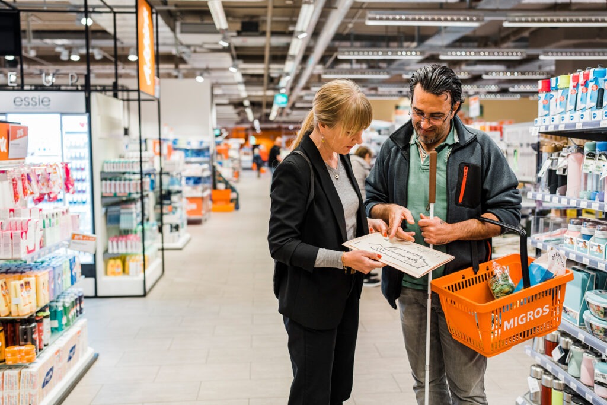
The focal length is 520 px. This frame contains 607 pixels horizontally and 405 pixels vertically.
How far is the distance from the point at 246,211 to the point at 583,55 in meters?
9.28

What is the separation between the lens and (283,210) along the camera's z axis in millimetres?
1947

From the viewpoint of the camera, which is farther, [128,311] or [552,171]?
[128,311]

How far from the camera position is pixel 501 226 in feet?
6.88

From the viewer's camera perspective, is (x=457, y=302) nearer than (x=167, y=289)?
Yes

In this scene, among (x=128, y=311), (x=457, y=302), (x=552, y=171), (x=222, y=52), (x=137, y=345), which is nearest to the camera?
(x=457, y=302)

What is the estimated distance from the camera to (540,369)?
310cm

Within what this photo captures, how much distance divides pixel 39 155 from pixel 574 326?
5.48 metres

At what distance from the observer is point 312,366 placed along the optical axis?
2049 mm

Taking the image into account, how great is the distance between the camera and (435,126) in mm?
2127

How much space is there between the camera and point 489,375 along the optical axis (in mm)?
3961

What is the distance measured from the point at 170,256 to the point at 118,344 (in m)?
3.99

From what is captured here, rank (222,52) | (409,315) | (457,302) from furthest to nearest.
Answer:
(222,52) > (409,315) > (457,302)

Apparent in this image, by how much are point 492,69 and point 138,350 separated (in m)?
15.0

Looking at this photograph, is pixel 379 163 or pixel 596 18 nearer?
pixel 379 163

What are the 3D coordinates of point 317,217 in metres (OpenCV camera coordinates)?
(0.05, 0.06, 2.00)

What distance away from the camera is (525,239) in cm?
202

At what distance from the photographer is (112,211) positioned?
20.2ft

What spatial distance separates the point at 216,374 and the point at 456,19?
273 inches

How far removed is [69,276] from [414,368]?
267cm

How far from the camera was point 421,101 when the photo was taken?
6.91 ft

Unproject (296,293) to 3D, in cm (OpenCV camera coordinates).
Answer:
(-3, 36, 204)

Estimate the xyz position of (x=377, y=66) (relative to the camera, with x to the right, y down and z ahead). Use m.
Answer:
(2.42, -4.47, 17.00)
